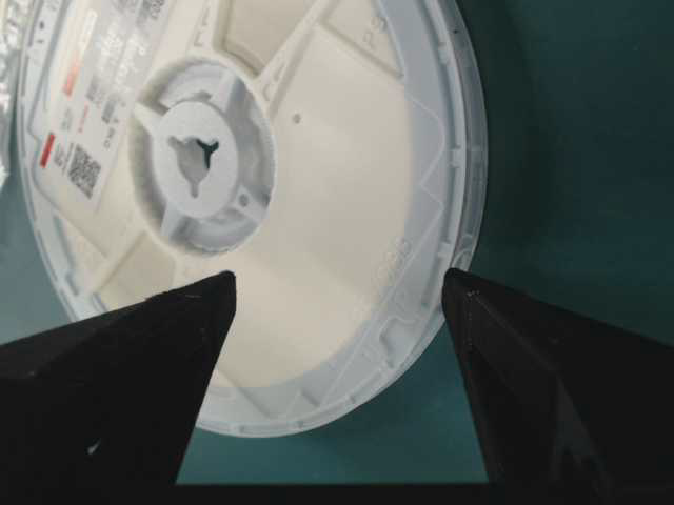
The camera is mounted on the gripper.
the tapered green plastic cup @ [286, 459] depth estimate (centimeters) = Not found
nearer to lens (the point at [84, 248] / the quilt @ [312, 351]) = Can't see any quilt
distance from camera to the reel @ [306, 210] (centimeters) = 18.6
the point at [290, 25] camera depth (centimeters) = 18.0
